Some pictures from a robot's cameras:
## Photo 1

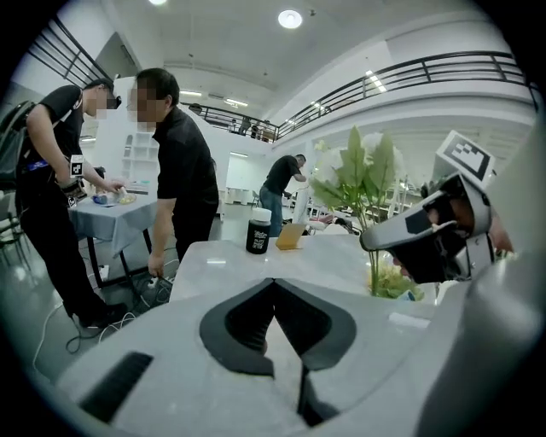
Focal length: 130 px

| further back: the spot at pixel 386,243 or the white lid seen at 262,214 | the white lid seen at 262,214 |
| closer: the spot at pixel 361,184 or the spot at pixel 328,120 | the spot at pixel 361,184 |
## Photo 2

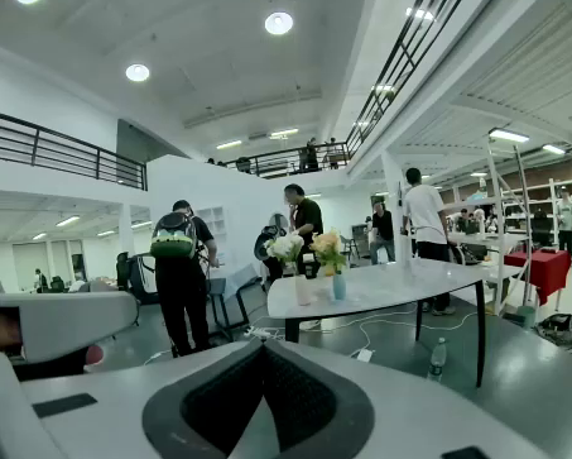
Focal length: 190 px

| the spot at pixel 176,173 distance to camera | 428.6 cm |
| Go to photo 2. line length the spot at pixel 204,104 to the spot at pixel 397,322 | 731.6 cm |
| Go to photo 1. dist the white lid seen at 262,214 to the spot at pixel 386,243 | 36.5 cm |
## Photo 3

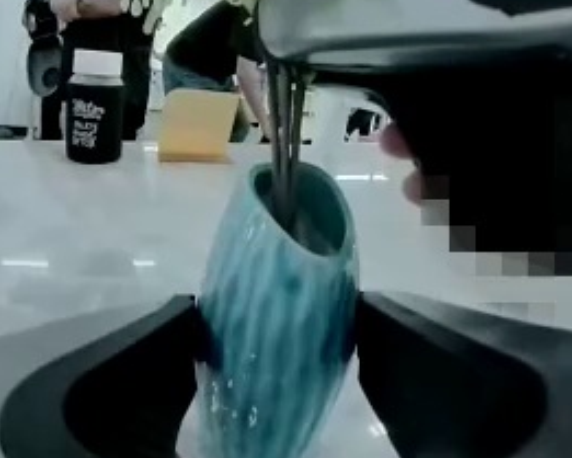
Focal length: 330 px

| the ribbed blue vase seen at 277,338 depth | 7.1 cm |
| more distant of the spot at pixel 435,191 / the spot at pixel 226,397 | the spot at pixel 435,191 |
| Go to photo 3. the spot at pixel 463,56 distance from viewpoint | 6.9 cm |
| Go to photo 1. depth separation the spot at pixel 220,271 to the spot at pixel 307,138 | 274.3 cm |
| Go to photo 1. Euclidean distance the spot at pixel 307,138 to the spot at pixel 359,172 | 362.2 cm |
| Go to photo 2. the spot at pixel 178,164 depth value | 433.1 cm |
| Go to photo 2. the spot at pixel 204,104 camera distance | 536.8 cm |
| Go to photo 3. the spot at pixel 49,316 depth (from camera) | 18.4 cm |
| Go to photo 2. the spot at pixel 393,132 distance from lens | 297.7 cm |
